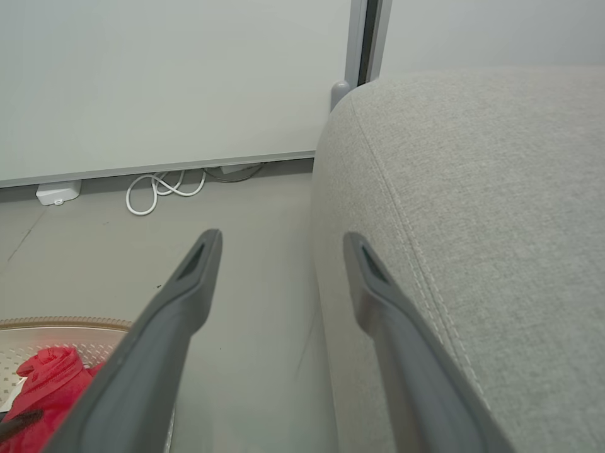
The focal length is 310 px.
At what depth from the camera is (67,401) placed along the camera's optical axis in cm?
33.5

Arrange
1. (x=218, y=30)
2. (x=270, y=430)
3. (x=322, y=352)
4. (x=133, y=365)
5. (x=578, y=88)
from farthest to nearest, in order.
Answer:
(x=218, y=30), (x=322, y=352), (x=270, y=430), (x=578, y=88), (x=133, y=365)

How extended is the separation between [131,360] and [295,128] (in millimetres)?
686

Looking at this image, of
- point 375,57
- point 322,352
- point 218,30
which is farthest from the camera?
point 375,57

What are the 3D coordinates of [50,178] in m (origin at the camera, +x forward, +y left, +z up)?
(0.691, 0.609, 0.116)

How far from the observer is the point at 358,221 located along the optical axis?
255mm

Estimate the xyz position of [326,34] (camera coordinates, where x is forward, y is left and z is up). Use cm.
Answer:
(57.0, -4.4, 36.0)

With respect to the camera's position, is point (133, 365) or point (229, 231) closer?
point (133, 365)

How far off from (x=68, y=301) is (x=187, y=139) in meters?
0.41

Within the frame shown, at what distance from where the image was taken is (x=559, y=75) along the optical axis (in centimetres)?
33.1

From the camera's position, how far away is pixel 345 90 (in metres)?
0.64

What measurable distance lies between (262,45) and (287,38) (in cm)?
4.8

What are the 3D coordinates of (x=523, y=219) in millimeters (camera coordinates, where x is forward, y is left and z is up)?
(185, -130, 4)

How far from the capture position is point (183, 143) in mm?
682

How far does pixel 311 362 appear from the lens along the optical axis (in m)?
0.47

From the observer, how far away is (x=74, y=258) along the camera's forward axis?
0.61 m

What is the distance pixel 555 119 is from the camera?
0.26 m

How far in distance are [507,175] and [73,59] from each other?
0.70 metres

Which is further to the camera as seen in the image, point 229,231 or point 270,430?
point 229,231

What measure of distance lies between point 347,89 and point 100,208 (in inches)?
25.19

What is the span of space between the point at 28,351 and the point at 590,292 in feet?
1.86

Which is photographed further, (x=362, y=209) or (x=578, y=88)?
(x=578, y=88)

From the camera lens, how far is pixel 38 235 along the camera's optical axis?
65.2 cm
